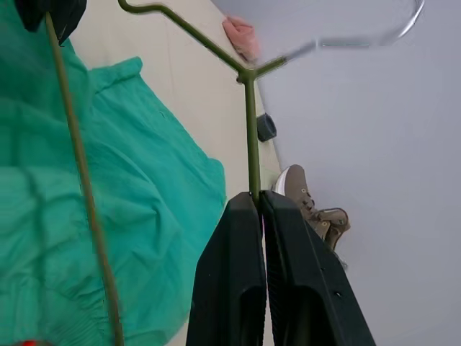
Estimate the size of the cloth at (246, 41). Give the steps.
Real size ≈ 13.3 cm
Edges: (231, 16), (256, 58)
Size in pixels = sqrt((256 - 231)^2 + (58 - 16)^2) = 49 px
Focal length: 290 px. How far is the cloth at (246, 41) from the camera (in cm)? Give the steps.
Depth = focal length * real size / size in pixels = 290 * 13.3 / 49 = 78.7 cm
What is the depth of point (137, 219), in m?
0.246
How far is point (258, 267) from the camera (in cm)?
6.3
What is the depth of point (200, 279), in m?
0.065
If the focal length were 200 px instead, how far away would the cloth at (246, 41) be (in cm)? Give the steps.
Depth = focal length * real size / size in pixels = 200 * 13.3 / 49 = 54.3 cm
